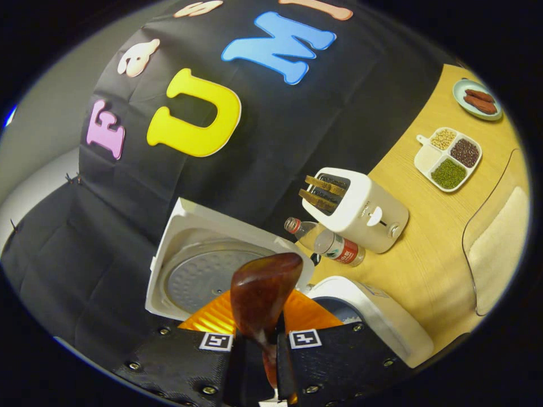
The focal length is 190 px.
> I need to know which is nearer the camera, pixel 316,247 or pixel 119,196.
Pixel 316,247
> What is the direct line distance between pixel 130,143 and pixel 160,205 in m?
0.319 metres
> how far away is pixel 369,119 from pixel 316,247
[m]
0.455 metres
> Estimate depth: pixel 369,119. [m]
0.444 metres
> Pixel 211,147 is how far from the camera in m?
0.514 metres
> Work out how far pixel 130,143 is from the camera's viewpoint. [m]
0.510 metres
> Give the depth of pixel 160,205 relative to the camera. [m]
0.625 metres
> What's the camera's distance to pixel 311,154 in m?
0.517 metres
